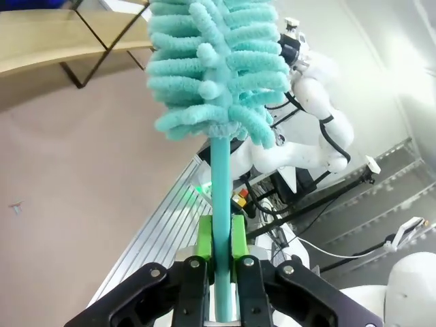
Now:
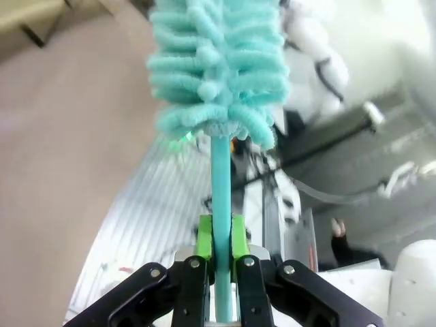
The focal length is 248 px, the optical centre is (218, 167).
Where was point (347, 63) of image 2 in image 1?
[356, 124]
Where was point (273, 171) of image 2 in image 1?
[282, 224]
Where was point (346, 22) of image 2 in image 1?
[355, 83]
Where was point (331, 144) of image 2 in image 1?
[334, 195]
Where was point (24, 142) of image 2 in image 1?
[58, 168]
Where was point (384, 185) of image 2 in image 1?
[391, 240]
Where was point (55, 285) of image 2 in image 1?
[70, 298]
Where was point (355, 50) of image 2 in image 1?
[365, 111]
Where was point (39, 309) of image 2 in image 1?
[50, 316]
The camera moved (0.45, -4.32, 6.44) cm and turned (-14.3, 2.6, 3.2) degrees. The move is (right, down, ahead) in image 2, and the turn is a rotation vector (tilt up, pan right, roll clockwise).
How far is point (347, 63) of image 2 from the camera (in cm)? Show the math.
In image 1: (356, 124)
Lens distortion: too large to triangulate
Depth ≈ 314.3 cm
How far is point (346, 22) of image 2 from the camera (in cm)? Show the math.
In image 1: (355, 83)
Lens distortion: too large to triangulate
Depth ≈ 269.1 cm
